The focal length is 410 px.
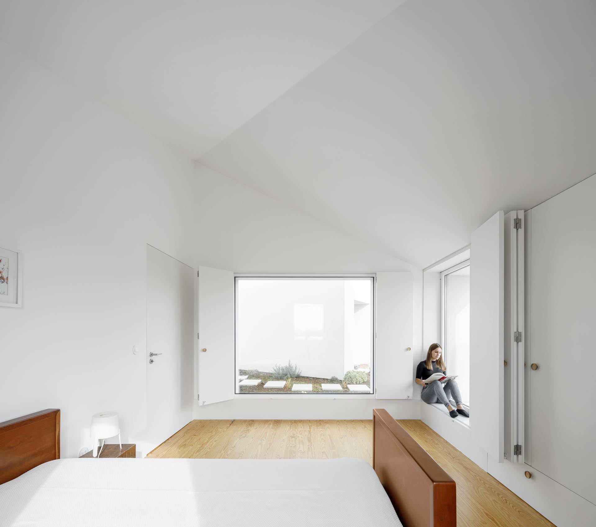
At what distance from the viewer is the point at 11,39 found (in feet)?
7.70

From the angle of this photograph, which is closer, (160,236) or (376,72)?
(376,72)

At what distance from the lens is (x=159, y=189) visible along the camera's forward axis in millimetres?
4250

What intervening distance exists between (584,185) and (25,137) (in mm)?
3260

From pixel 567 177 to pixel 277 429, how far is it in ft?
12.7

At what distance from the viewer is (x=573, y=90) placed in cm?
176

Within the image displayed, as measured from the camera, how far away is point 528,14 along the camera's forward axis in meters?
1.54

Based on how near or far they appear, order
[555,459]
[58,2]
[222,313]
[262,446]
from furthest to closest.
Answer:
[222,313] > [262,446] > [555,459] > [58,2]

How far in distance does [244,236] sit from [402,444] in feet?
13.1

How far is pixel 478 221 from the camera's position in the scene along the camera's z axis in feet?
10.6

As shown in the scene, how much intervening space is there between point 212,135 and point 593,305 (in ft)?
11.5

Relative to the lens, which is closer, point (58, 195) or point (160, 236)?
point (58, 195)

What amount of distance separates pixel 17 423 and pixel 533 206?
337 cm

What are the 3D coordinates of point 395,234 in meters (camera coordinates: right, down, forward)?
(1.05, -0.31, 4.43)

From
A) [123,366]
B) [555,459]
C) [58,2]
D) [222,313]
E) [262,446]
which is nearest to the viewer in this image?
[58,2]

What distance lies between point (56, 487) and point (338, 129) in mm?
2637

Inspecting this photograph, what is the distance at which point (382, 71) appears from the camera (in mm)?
2191

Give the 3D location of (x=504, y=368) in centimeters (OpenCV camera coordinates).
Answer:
(148, 75, 291)

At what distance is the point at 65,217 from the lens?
8.93 ft

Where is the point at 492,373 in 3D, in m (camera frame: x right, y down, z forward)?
(1.39, 0.79, 2.93)

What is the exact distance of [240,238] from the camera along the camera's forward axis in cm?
541

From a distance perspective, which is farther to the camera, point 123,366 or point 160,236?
point 160,236

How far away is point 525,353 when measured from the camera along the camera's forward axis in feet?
9.49
